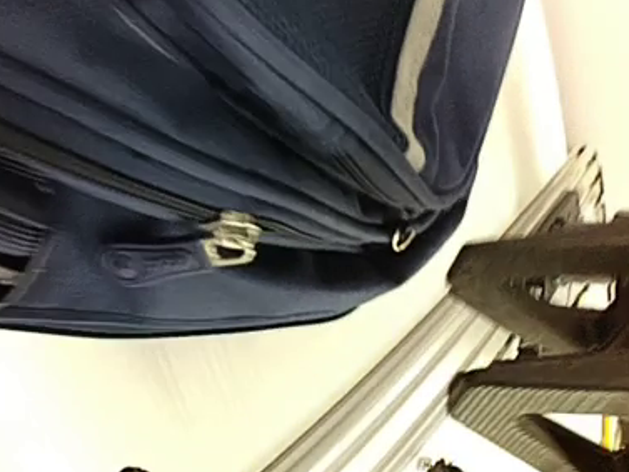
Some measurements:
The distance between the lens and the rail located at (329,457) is 29 cm.
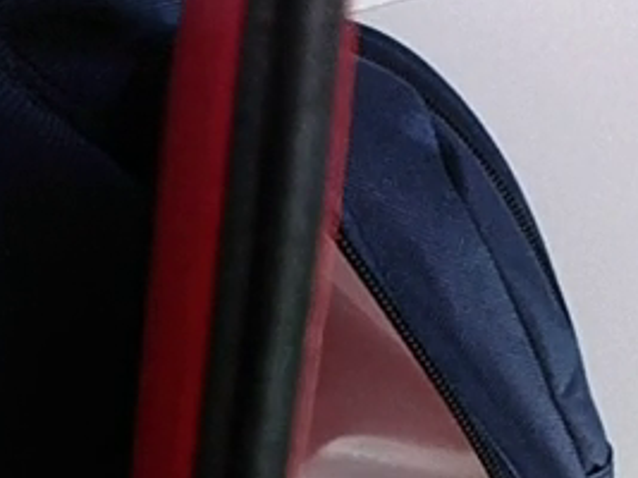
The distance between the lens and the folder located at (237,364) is 5 cm.
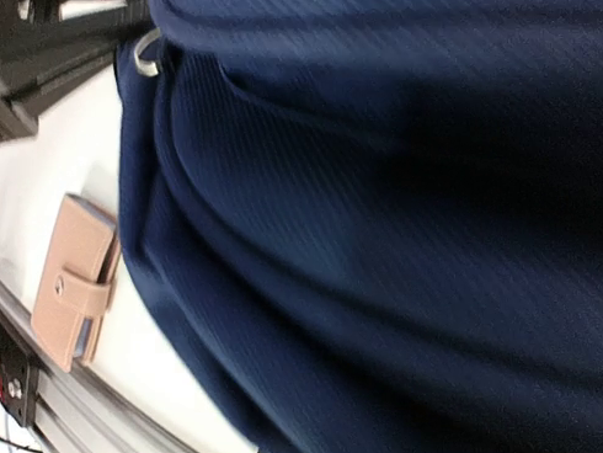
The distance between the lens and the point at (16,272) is 34 cm.
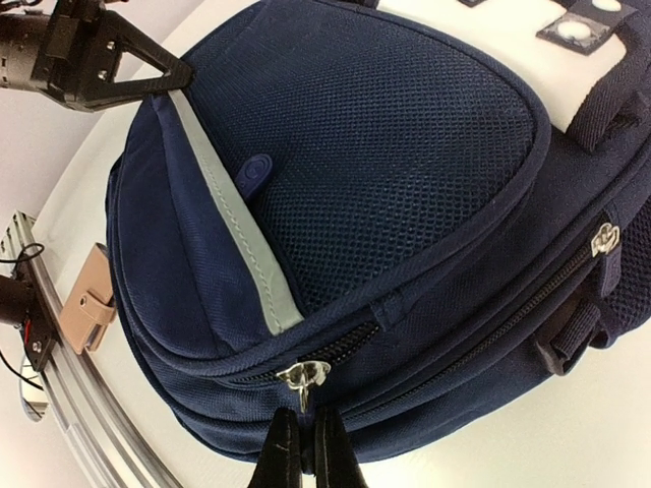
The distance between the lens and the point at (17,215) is 45 cm.
